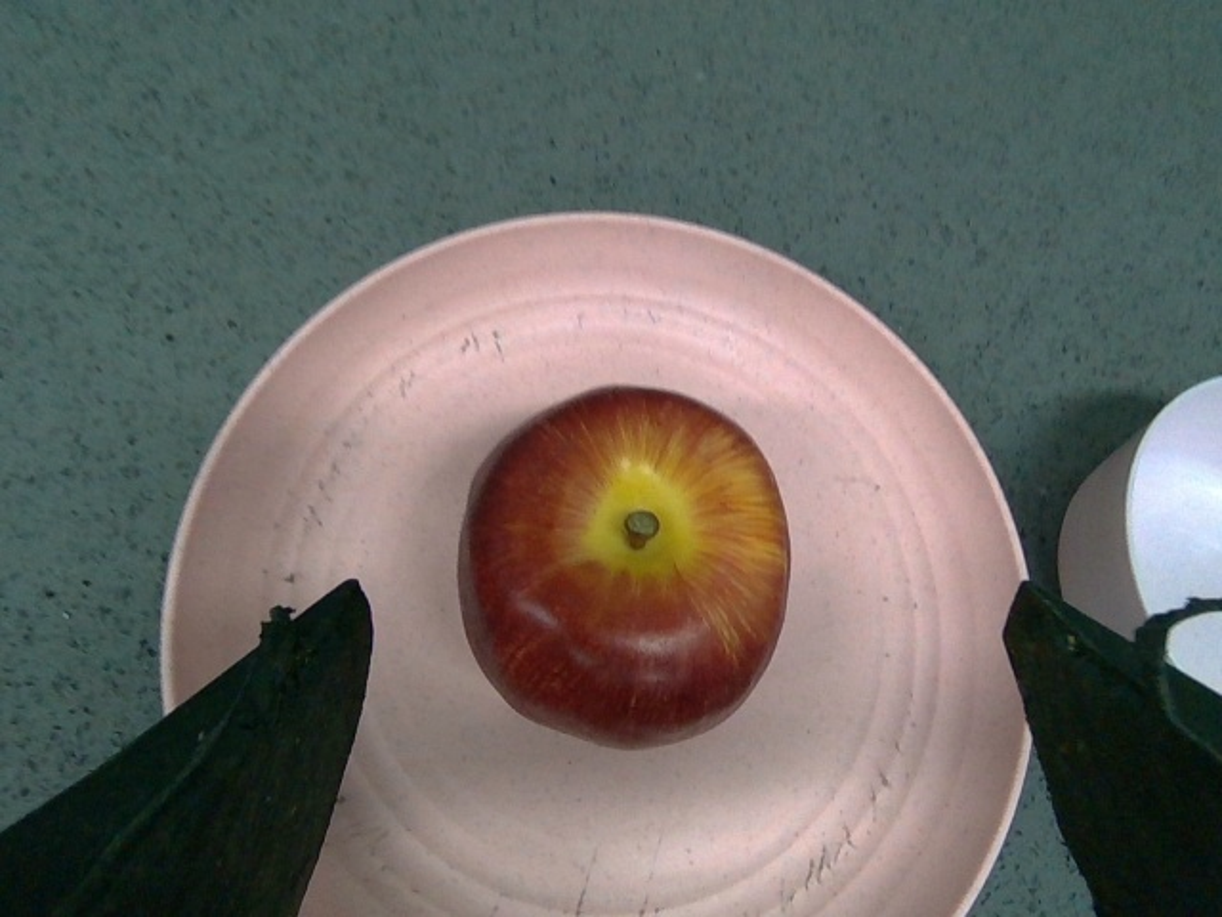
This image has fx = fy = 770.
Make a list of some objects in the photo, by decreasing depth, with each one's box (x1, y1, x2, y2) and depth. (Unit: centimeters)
- white cup: [1058, 376, 1222, 667], 25.5 cm
- pink plate: [162, 214, 1029, 917], 21.0 cm
- red apple: [458, 388, 789, 747], 14.8 cm

